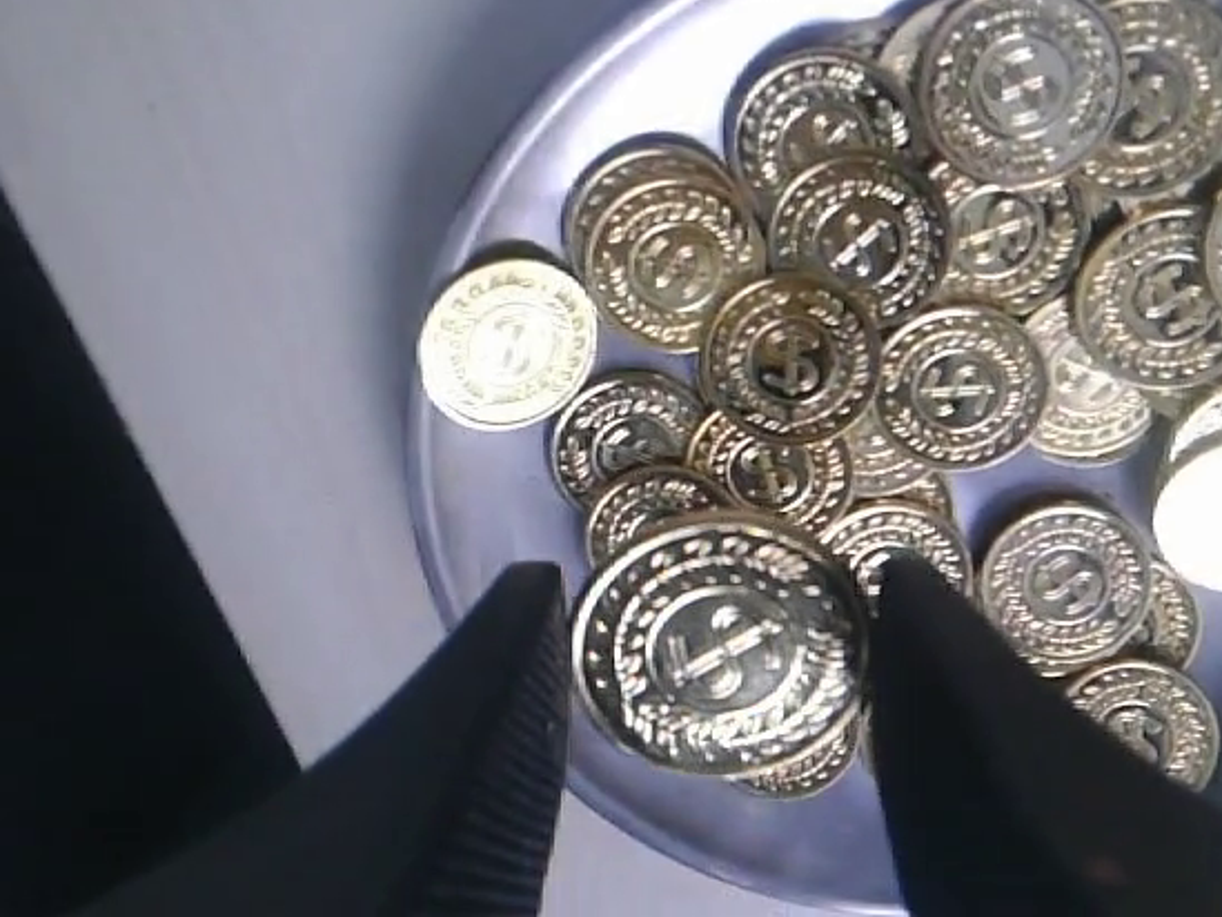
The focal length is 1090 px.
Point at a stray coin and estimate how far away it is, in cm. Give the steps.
Position in the image: (506, 337)
Edges: (419, 343), (595, 343)
Size in pixels = 595 - 419 = 176 px
Real size ~ 3.2 cm
Distance = focal length * real size / size in pixels = 1090 * 3.2 / 176 = 19.8 cm
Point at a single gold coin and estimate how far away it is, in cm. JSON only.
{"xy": [717, 659], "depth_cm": 11.5}
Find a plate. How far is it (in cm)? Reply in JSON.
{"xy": [604, 70], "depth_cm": 18.6}
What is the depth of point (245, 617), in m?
0.233
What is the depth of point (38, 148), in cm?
20.3
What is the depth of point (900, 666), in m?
0.104
